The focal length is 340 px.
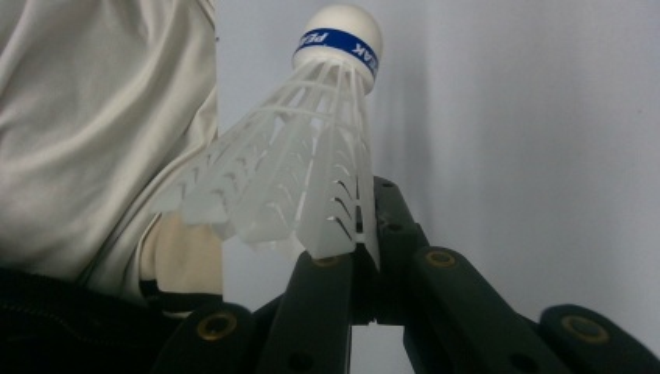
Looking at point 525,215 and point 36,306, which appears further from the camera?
point 36,306

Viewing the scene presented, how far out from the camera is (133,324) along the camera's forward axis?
9.69 inches

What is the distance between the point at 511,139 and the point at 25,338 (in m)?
0.30

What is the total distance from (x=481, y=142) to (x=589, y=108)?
0.169 feet

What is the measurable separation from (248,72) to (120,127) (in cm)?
9.9

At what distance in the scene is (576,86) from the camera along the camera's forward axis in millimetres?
162

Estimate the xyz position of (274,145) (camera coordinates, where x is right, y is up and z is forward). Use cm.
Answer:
(-1.1, 0.9, 7.0)

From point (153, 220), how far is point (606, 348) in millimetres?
264

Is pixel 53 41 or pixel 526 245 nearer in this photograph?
pixel 526 245

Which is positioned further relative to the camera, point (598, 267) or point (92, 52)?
point (92, 52)

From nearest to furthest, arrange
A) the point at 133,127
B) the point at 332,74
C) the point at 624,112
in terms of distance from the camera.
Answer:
the point at 332,74, the point at 624,112, the point at 133,127

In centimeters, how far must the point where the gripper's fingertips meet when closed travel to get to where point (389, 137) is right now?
7.7

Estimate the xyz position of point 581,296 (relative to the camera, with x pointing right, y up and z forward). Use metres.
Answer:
(0.123, -0.053, 0.163)

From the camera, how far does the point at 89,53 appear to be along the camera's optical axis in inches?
8.16

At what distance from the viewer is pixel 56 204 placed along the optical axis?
214mm

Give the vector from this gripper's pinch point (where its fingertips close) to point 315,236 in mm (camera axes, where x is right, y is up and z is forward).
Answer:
(-12, -2, -40)

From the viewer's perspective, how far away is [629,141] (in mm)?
159

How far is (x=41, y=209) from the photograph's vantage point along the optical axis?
21.1cm

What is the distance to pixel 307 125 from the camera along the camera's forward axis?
7.1cm

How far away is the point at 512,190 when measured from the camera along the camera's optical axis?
167 mm

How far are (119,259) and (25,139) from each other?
0.338 ft

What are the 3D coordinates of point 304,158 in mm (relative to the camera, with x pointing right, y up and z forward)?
(-5, 6, 71)

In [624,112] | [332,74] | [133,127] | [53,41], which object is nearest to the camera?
[332,74]

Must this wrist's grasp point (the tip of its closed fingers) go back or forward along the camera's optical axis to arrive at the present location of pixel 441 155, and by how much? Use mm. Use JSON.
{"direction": "forward", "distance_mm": 61}

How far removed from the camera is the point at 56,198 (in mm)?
213

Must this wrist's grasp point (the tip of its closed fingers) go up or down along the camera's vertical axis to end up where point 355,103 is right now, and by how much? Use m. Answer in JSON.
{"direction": "up", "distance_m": 0.027}
